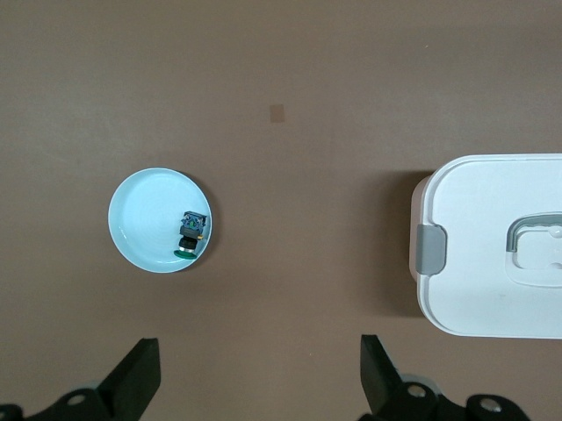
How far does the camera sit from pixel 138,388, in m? Close to 0.128 metres.
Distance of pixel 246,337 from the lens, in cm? The depth is 62.7 centimetres.
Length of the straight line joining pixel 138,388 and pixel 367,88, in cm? I'd say 54.6 centimetres.
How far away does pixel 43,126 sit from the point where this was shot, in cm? 60.3 centimetres.
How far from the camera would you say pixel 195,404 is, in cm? About 65.1 centimetres.
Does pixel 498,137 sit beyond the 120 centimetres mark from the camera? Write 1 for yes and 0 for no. 0
